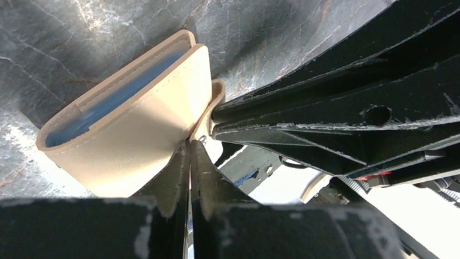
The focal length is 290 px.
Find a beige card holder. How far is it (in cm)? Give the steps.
Pixel: (118, 154)
Endpoints: (69, 173), (209, 65)
Size in the image = √((209 - 69)² + (173 - 65)²) = 177 px
Real size ≈ 7.4 cm
Distance = focal length · real size / size in the image = 290 · 7.4 / 177 = 12.1 cm
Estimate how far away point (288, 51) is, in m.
0.199
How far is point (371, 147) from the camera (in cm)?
14.1
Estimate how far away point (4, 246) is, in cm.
3.0
